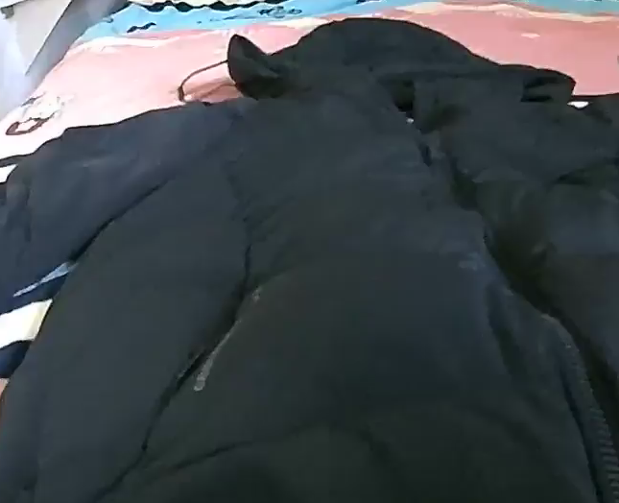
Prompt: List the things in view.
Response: Dark jacket, colorful patterned fabric

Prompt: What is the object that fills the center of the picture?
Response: A dark hooded jacket

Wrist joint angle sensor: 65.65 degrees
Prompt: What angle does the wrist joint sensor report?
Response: The wrist joint sensor reports 65.65 degrees.

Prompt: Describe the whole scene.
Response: A dark hooded jacket is spread out over a colorful patterned fabric. The fabric shows pink, blue and striped areas around the edges of the garment. A zipper runs along the jacket's front opening at the lower right.

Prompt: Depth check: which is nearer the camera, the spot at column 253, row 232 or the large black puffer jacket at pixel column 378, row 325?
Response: the large black puffer jacket at pixel column 378, row 325

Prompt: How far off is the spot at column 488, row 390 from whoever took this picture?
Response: 20.4cm

